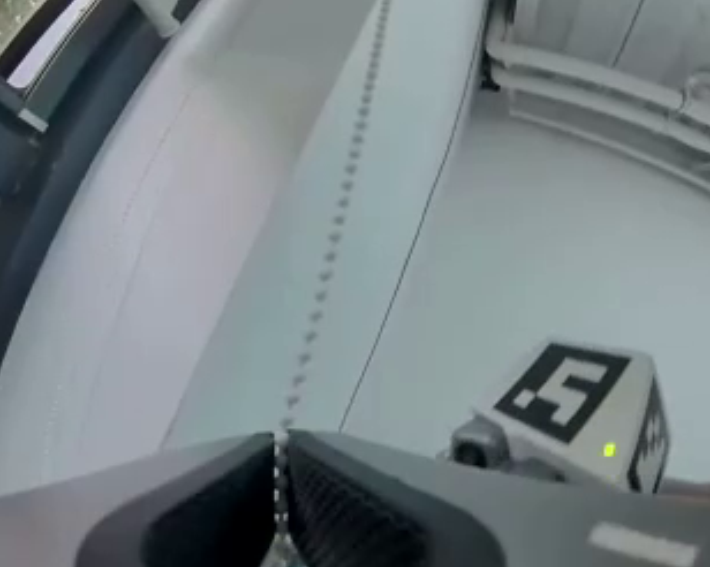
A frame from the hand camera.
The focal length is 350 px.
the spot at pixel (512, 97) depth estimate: 1773 mm.
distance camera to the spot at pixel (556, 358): 170 mm.
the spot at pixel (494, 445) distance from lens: 151 mm.
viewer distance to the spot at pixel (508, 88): 1758 mm.
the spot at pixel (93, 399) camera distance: 220 mm.
